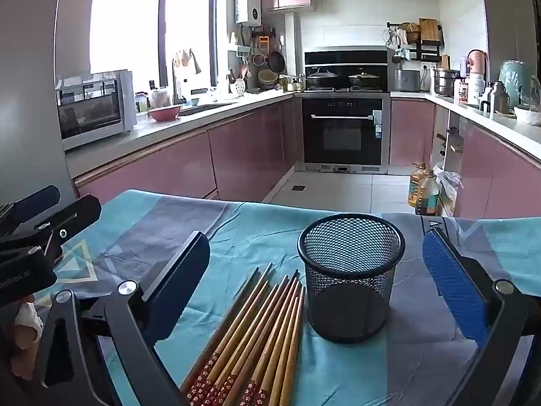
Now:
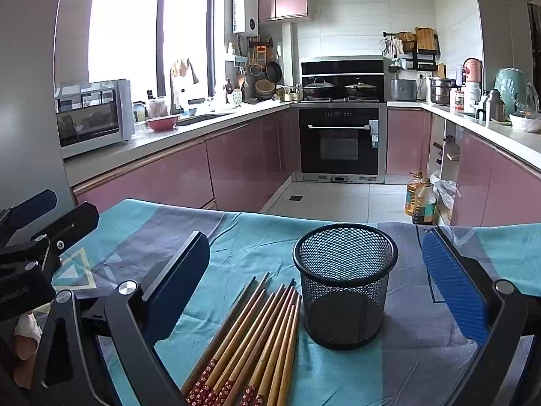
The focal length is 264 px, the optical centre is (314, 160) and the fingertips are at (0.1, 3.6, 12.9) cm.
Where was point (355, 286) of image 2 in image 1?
[360, 278]
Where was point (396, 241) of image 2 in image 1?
[403, 232]
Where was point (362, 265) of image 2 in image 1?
[367, 257]
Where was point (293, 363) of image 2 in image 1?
[297, 358]
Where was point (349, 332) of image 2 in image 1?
[353, 326]
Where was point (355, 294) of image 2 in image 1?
[361, 286]
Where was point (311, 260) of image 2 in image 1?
[316, 251]
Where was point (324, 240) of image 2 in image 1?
[329, 231]
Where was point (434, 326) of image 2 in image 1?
[438, 320]
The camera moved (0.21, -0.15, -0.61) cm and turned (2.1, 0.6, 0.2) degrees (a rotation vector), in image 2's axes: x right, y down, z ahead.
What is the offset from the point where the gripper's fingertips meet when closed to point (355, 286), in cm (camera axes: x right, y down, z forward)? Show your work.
Same point in image 1: (360, 278)
Lens distortion: too large to triangulate
Depth by eye: about 17.0 cm
Right of the camera: about 2.8 cm
Down from the camera: about 8.9 cm
Offset = (right, down, depth) - fingertips = (2.8, 8.9, 17.0) - (0.1, 3.6, 12.9) = (2.7, 5.3, 4.1) cm
Is that point where the fingertips would close? no
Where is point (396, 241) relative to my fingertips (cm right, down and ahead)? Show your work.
Same point in image 1: (403, 232)
Lens distortion: small
Without the rotation = (403, 232) rotated by (-2.1, -0.6, -0.2) degrees = (401, 242)
Parallax in x = 401 - 396 = 5 px, too small to triangulate
Depth by eye: about 34.9 cm
Right of the camera: about 11.6 cm
Down from the camera: about 11.5 cm
Offset = (right, down, depth) - fingertips = (11.6, 11.5, 34.9) - (0.1, 3.6, 12.9) = (11.5, 7.9, 22.0) cm
Is that point where the fingertips would close? no
